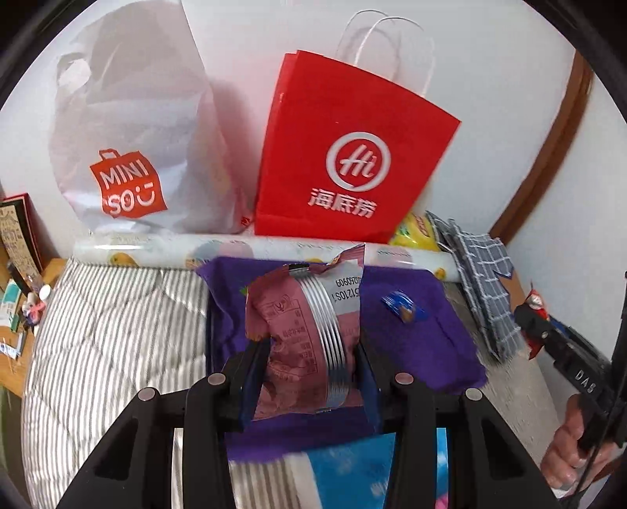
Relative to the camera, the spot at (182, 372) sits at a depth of 7.7in.
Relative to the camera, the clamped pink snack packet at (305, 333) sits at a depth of 3.5in.
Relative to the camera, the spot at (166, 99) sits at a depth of 5.8in.
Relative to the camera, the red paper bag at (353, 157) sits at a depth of 10.7in.
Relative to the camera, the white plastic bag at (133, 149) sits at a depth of 6.6in.
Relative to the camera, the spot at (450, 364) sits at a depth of 10.7in.
